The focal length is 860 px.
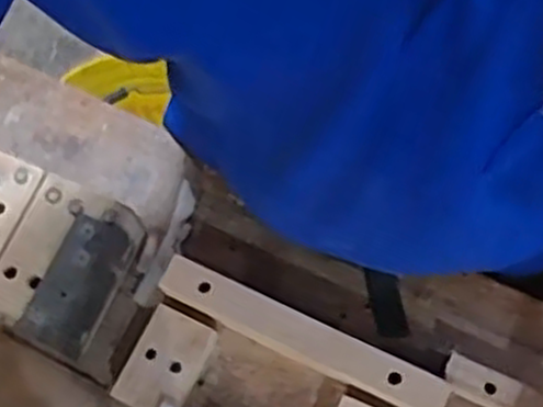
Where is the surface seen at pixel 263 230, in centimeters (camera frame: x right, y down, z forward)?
(-0.6, 2.2, 69.9)

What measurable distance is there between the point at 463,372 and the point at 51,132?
0.385m

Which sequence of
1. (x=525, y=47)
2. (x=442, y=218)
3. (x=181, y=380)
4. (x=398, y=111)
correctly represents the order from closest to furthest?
(x=525, y=47)
(x=398, y=111)
(x=442, y=218)
(x=181, y=380)

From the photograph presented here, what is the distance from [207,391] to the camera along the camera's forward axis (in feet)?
2.140

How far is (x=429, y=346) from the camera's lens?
65.6 centimetres

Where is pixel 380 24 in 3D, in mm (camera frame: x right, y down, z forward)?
(39, -64, 309)

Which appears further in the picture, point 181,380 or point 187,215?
point 187,215

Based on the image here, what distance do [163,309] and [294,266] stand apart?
0.116 metres

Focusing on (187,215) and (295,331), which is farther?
(187,215)

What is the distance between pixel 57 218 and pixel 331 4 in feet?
1.281

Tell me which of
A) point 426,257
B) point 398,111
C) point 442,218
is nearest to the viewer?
point 398,111

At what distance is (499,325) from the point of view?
2.182ft

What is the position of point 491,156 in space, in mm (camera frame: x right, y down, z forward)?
(102, -22, 396)

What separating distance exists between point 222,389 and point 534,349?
241 millimetres

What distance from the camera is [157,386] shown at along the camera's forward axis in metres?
0.624

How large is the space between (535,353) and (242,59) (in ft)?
1.330

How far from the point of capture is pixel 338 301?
67.8 cm

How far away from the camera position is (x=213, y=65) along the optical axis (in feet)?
1.241

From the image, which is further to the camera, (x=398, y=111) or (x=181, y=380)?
(x=181, y=380)

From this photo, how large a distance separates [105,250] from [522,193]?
313mm

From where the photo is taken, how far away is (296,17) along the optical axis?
0.316 metres

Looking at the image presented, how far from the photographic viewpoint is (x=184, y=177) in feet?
2.319

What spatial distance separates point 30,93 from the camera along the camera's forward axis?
2.380 feet
